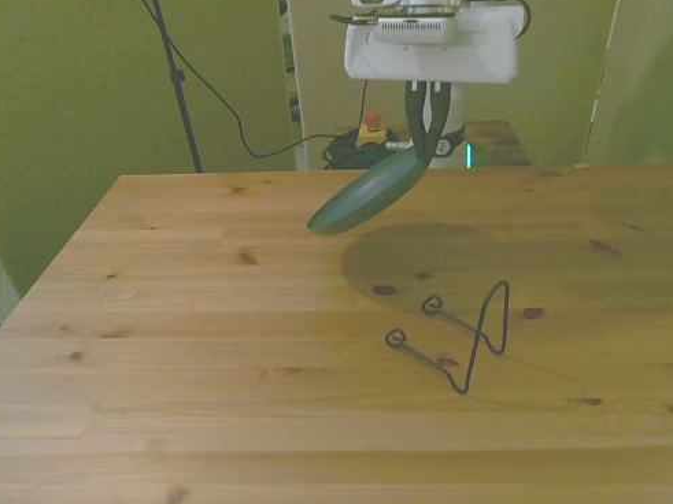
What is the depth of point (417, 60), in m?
0.596
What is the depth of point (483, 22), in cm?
55.8
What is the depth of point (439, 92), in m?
0.603
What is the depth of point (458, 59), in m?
0.578
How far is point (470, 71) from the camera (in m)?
0.576
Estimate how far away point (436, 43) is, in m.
0.582
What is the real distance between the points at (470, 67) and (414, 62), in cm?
6.4
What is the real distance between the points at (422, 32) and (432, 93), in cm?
6.9
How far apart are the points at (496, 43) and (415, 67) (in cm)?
9.2
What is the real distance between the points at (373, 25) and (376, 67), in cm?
4.7
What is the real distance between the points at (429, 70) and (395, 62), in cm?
4.2
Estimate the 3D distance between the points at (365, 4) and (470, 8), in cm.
11.7
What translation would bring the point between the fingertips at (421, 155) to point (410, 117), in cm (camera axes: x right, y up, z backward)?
-1.5, 4.3, 1.9
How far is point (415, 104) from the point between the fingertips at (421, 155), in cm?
6.3
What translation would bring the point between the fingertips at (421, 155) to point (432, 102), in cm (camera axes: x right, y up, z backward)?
0.9, 5.8, 3.5
